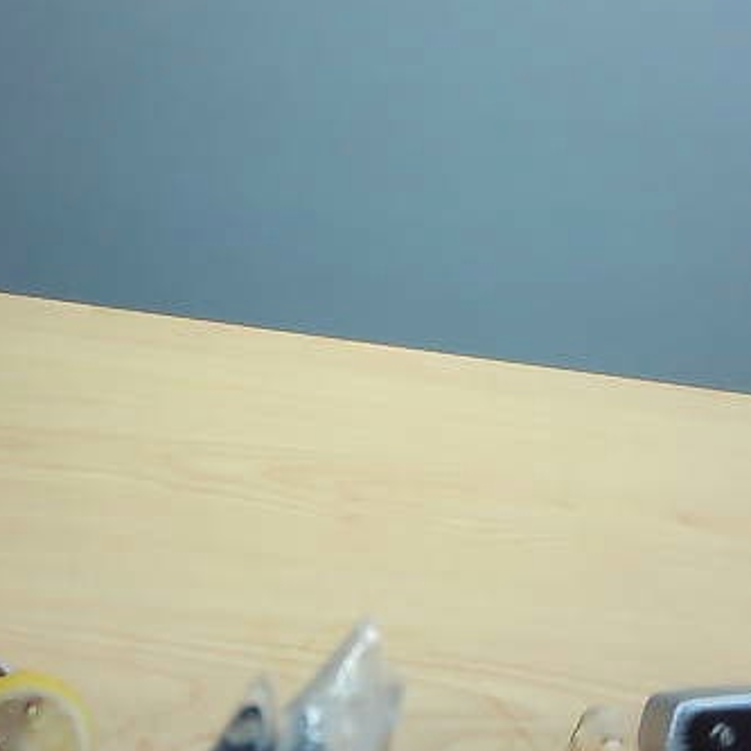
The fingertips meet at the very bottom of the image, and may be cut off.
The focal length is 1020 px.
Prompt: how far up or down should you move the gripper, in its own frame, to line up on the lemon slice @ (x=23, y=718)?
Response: Move 22 cm down.

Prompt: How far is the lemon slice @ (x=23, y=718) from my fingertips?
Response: Close to 31 cm.

